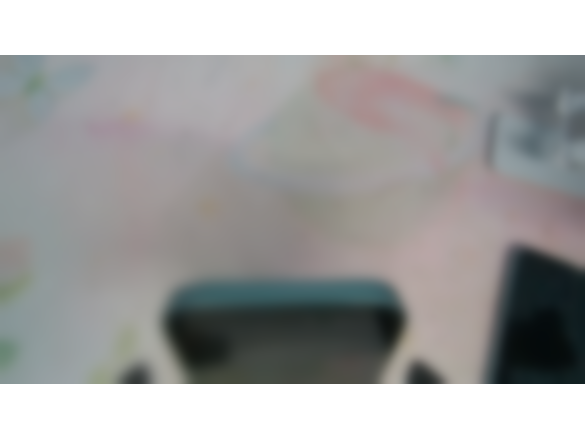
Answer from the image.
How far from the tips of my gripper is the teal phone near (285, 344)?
0.9 inches
